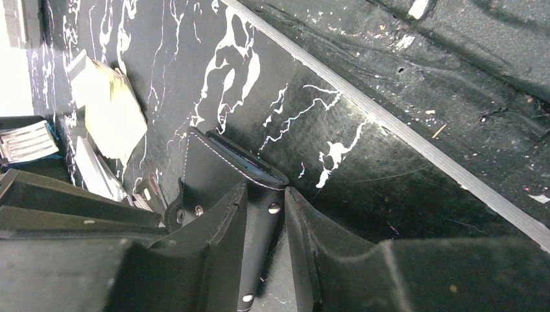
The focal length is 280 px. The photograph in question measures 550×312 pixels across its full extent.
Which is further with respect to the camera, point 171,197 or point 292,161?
point 171,197

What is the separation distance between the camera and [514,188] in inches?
4.01

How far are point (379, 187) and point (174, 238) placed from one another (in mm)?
84

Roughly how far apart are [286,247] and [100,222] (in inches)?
3.87

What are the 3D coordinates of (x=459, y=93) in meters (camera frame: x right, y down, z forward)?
(0.071, -0.024, 0.103)

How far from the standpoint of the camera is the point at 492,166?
10.4 centimetres

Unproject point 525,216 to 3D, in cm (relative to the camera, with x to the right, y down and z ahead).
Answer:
(9.1, 2.1, 9.9)

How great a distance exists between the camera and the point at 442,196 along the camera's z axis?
10.3 cm

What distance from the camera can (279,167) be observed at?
154mm

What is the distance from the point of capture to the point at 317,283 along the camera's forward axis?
0.062m

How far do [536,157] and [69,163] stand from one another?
57.2cm

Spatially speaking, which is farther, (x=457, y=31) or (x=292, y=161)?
(x=292, y=161)

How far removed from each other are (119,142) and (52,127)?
331 mm

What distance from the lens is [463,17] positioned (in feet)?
0.298

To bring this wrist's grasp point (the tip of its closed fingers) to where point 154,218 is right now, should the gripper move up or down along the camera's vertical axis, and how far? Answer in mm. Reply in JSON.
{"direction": "down", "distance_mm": 22}

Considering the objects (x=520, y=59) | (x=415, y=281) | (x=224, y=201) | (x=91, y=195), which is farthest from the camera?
(x=91, y=195)

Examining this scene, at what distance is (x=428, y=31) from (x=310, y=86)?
0.165 feet

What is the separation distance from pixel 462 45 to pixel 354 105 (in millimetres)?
41

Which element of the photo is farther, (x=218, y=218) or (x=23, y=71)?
(x=23, y=71)

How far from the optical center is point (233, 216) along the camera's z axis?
0.331 feet

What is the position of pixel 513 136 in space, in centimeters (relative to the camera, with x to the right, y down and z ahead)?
(8.6, -0.8, 9.8)

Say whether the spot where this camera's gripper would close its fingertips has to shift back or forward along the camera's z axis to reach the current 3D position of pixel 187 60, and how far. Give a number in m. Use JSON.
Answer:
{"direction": "forward", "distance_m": 0.040}

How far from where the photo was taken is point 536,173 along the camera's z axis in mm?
97

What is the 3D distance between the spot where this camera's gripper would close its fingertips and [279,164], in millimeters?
17

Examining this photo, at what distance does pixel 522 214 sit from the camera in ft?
0.322

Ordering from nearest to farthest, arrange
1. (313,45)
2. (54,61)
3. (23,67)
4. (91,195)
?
(313,45)
(91,195)
(54,61)
(23,67)

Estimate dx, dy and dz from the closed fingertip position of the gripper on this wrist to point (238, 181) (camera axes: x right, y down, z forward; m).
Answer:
(-0.015, -0.005, 0.005)
